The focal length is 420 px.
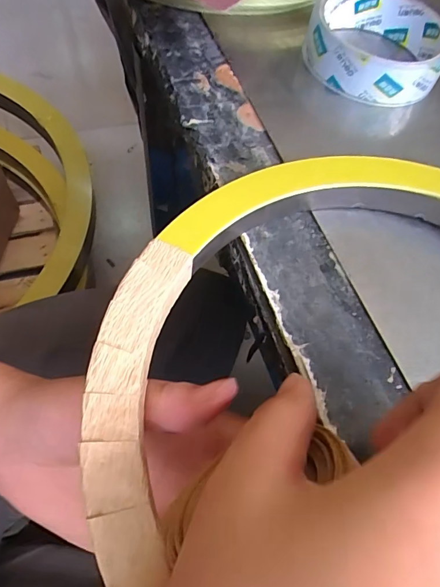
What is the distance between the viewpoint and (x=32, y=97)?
90.5cm

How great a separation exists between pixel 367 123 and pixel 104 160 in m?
1.125

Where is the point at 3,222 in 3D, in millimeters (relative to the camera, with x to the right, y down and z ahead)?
(-459, -149, 897)

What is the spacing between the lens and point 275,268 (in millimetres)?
187

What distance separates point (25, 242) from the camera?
91.3cm

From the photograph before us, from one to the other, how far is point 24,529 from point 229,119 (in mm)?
373

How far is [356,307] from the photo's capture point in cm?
18.2

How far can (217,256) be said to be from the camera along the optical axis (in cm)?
45.0

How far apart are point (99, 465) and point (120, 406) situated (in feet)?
0.060

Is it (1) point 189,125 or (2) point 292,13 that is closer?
(1) point 189,125

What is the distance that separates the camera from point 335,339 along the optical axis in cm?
17.3

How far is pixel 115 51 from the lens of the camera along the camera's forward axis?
1.235m

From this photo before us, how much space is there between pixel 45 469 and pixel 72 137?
852mm

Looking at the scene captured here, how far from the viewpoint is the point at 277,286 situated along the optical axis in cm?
18.3

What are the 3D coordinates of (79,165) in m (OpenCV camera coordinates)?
(-0.294, -0.268, 0.886)

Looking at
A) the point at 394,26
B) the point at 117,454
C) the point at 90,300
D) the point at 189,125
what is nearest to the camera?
the point at 117,454

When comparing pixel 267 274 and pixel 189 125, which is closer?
pixel 267 274

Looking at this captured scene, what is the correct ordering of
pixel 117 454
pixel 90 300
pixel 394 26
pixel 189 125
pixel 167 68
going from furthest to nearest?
pixel 90 300 > pixel 394 26 > pixel 167 68 > pixel 189 125 > pixel 117 454

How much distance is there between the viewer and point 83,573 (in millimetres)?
326

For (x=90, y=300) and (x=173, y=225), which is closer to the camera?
(x=173, y=225)

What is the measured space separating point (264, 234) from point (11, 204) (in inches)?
34.15

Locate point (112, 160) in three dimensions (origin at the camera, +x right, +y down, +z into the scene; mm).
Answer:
(-319, -396, 1250)

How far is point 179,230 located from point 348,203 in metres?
0.084
